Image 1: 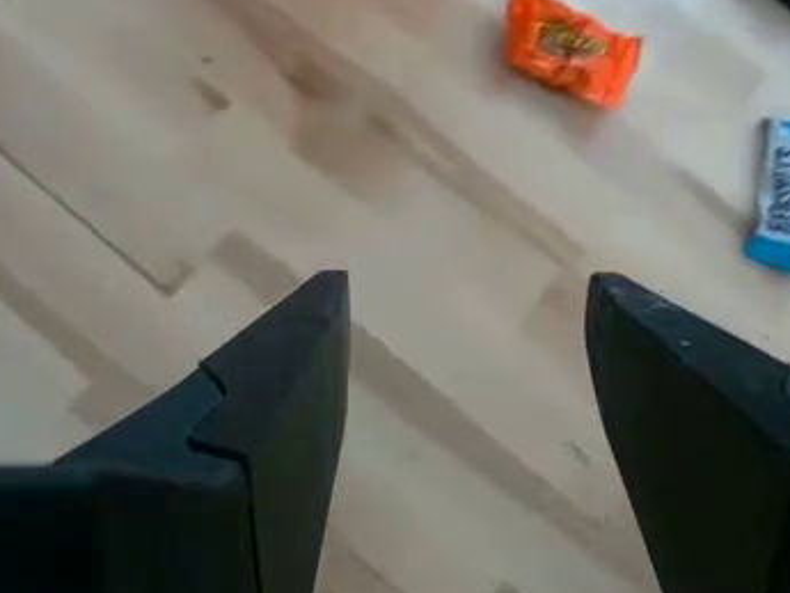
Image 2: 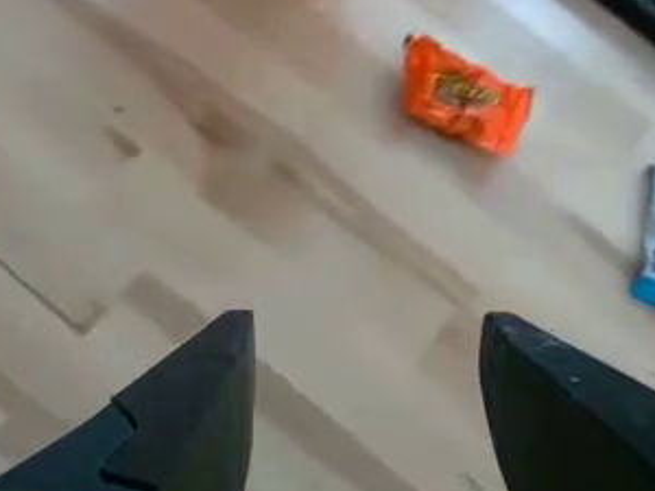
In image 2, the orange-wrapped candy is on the right.
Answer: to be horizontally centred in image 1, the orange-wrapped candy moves left.
